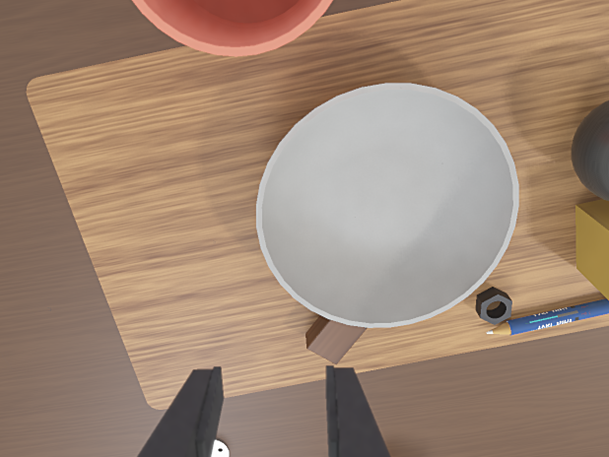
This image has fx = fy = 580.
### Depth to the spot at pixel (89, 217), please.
The camera sees the spot at pixel (89, 217) at a depth of 33.3 cm.

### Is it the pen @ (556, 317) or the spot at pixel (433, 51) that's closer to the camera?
In the depth comparison of the pen @ (556, 317) and the spot at pixel (433, 51), the closer one is the spot at pixel (433, 51).

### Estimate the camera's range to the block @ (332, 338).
The block @ (332, 338) has a depth from the camera of 35.5 cm.

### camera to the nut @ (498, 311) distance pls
Relative to the camera, the nut @ (498, 311) sits at a depth of 36.7 cm.

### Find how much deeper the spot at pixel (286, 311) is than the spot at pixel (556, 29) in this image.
From the viewpoint, the spot at pixel (286, 311) is farther than the spot at pixel (556, 29) by approximately 6.2 cm.

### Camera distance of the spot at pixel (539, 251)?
The distance from the camera to the spot at pixel (539, 251) is 35.6 cm.

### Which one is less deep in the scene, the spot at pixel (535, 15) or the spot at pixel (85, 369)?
Of the spot at pixel (85, 369) and the spot at pixel (535, 15), the one nearer the lens is the spot at pixel (535, 15).

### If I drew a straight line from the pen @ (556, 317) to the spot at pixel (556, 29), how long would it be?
The straight-line distance between the pen @ (556, 317) and the spot at pixel (556, 29) is 17.5 cm.

